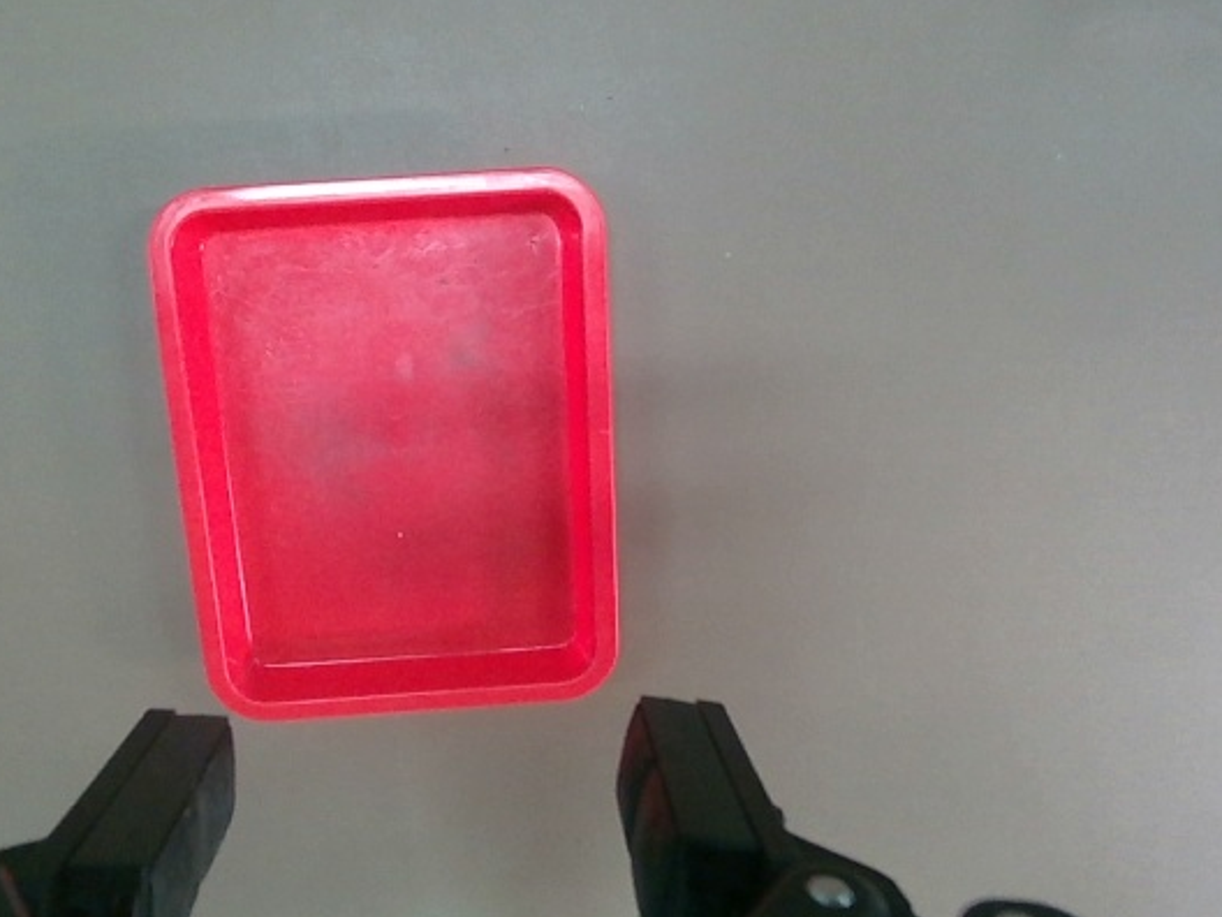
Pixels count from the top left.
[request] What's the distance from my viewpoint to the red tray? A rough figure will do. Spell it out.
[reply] fifty-six centimetres
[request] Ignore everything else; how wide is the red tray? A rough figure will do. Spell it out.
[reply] twenty-six centimetres
